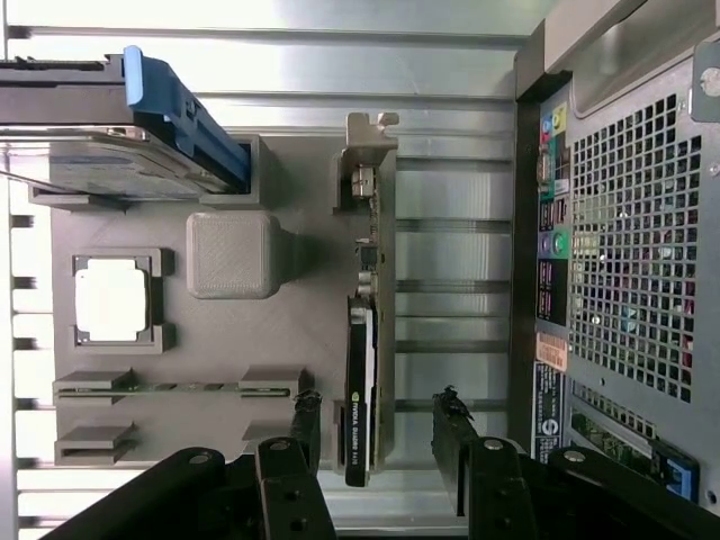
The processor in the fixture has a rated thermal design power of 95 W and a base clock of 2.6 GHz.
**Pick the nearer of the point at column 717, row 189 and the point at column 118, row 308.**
It's the point at column 717, row 189.

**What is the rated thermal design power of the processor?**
The rated thermal design power of the processor is 95 W.

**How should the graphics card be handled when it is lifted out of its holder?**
It should be held gently by its edges or metal bracket, without touching the exposed circuitry or contacts.

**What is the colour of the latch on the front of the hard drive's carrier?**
Blue

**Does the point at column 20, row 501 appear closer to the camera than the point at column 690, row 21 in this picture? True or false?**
False

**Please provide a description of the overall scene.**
Several computer components are arranged in a grey fixture on a ribbed metal surface, with an open gripper at the bottom of the view. The back of a metal computer case with a perforated panel and several ports is visible on the right.

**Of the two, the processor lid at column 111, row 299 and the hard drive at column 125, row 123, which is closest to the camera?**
The hard drive sits closer.

